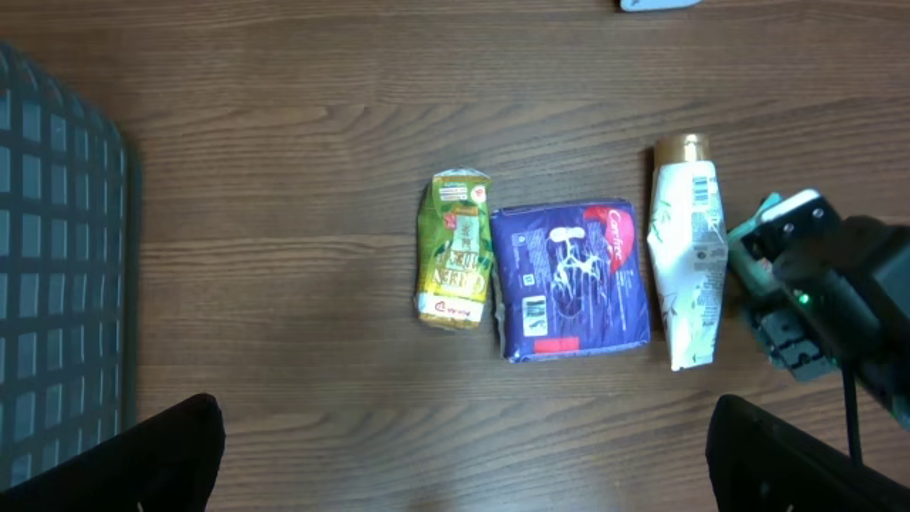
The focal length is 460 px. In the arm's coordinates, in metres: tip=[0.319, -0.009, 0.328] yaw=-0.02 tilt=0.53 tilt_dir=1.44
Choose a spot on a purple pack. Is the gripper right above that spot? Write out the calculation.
Purple pack: pixel (570, 290)
Going straight down, the gripper lands at: (432, 320)
Gap right in the image ≈ 0.112 m
Gap up in the image ≈ 0.027 m
Image right, in the arm's axes = (cos(yaw), sin(yaw)) = (cos(-0.02), sin(-0.02)) = (1.000, -0.020)
Image up, in the arm's axes = (-sin(yaw), cos(yaw)) = (0.020, 1.000)
Move = gap right × image right + gap up × image up = 0.112 × (1.000, -0.020) + 0.027 × (0.020, 1.000) = (0.113, 0.025) m
Target = tip + move = (0.319, -0.009) + (0.113, 0.025) = (0.432, 0.016) m
Distance to move = √(0.113² + 0.025²) = 0.116 m
Lined up (within 0.02 m)? 0.116 ≥ 0.02, so no
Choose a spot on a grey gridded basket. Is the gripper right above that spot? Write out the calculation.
Grey gridded basket: pixel (67, 162)
Going straight down, the gripper lands at: (432, 320)
Gap right in the image ≈ -0.250 m
Gap up in the image ≈ 0.109 m
Image right, in the arm's axes = (cos(yaw), sin(yaw)) = (cos(-0.02), sin(-0.02)) = (1.000, -0.020)
Image up, in the arm's axes = (-sin(yaw), cos(yaw)) = (0.020, 1.000)
Move = gap right × image right + gap up × image up = -0.250 × (1.000, -0.020) + 0.109 × (0.020, 1.000) = (-0.248, 0.114) m
Target = tip + move = (0.319, -0.009) + (-0.248, 0.114) = (0.071, 0.105) m
Distance to move = √((-0.248)² + 0.114²) = 0.273 m
Lined up (within 0.02 m)? 0.273 ≥ 0.02, so no
